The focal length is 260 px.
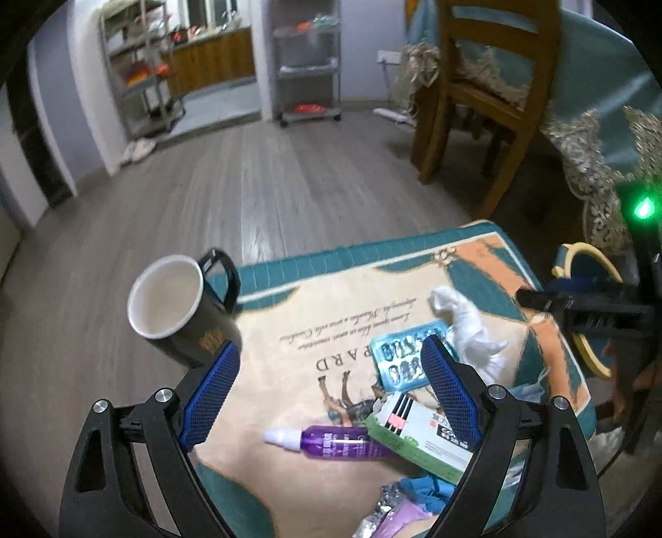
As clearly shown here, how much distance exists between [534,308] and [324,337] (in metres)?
0.21

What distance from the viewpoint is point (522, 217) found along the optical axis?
30.28 inches

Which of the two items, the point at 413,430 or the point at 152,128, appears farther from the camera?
the point at 152,128

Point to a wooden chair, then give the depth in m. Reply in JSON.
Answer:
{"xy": [484, 94], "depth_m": 0.465}

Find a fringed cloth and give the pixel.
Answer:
(595, 136)

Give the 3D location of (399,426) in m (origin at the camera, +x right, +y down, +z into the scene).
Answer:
(0.054, 0.122, 0.173)

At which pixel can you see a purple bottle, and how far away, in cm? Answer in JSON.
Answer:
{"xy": [332, 443], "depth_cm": 18.6}

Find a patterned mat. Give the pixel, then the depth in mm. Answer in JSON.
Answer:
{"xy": [339, 298], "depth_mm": 309}

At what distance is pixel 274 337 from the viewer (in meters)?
0.28

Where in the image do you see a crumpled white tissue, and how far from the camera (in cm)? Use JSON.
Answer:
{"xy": [467, 326], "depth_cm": 24.5}

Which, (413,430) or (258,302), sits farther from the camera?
(258,302)

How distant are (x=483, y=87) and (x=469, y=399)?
0.78 metres

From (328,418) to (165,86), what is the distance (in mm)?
3191

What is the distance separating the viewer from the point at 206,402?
74mm

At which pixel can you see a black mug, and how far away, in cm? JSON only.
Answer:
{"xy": [177, 305], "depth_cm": 20.8}

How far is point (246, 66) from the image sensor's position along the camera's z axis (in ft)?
7.06

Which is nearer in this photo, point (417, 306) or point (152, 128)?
point (417, 306)

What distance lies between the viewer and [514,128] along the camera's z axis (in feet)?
1.37

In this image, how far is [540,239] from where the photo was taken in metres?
0.70

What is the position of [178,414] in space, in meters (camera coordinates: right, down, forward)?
(-0.049, 0.045, 0.061)

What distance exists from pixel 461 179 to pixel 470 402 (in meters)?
1.05

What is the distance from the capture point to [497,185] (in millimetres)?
539

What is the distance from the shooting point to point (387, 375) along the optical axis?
24.8cm
